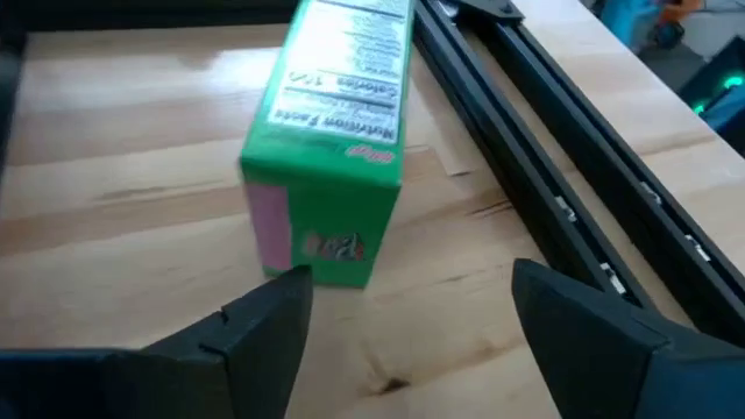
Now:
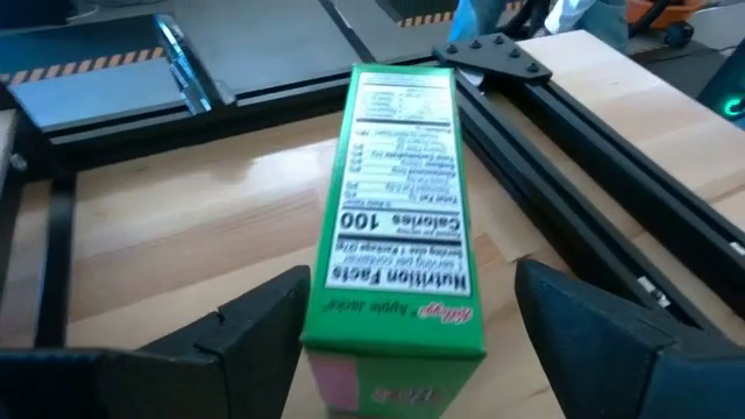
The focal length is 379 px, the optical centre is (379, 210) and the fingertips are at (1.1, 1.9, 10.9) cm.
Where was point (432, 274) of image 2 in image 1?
[364, 125]
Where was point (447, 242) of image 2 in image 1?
[383, 104]
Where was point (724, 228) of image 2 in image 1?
[640, 170]
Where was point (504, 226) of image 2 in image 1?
[451, 145]
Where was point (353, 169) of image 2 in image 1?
[307, 38]
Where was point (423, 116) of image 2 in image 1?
[380, 7]
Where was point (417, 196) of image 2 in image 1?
[362, 66]
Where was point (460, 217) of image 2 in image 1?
[398, 87]
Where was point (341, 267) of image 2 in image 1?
[284, 109]
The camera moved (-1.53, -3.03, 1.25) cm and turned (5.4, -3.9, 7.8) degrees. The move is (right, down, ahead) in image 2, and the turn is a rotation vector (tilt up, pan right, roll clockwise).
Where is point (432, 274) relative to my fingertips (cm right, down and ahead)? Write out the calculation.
In image 1: (364, 125)
Lens distortion: small
With the camera's turn undone = (364, 125) rotated by (-5.4, 3.9, -7.8) degrees = (381, 163)
Disparity in y = 163 − 274 = -111 px
Pixels from centre = 163 − 210 = -47 px
Depth = (focal length × move down − pixels from centre × move ahead) ÷ disparity = (379 × (-3.03) − (-47) × 1.25) ÷ (-111) = (-1148.37 − (-58.75)) ÷ (-111) = -1089.62 ÷ (-111) = 9.8 cm
Right of the camera = (x − centre x) × depth ÷ focal length = (432 − 379) × 9.8 ÷ 379 = 1.4 cm
Down from the camera = (y − centre y) × depth ÷ focal length = (274 − 210) × 9.8 ÷ 379 = 1.7 cm
Offset = (right, down, depth) − fingertips = (1.4, 1.7, 9.8) − (1.1, 1.9, 10.9) = (0.3, -0.2, -1.1) cm
Between the fingers? yes
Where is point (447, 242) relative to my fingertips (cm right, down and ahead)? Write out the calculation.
In image 1: (383, 104)
Lens distortion: small
With the camera's turn undone = (383, 104) rotated by (-5.4, 3.9, -7.8) degrees = (397, 140)
Disparity in y = 140 − 242 = -102 px
Pixels from centre = 140 − 210 = -70 px
Depth = (focal length × move down − pixels from centre × move ahead) ÷ disparity = (379 × (-3.03) − (-70) × 1.25) ÷ (-102) = (-1148.37 − (-87.5)) ÷ (-102) = -1060.87 ÷ (-102) = 10.4 cm
Right of the camera = (x − centre x) × depth ÷ focal length = (447 − 379) × 10.4 ÷ 379 = 1.9 cm
Down from the camera = (y − centre y) × depth ÷ focal length = (242 − 210) × 10.4 ÷ 379 = 0.9 cm
Offset = (right, down, depth) − fingertips = (1.9, 0.9, 10.4) − (1.1, 1.9, 10.9) = (0.8, -1.0, -0.5) cm
Between the fingers? maybe
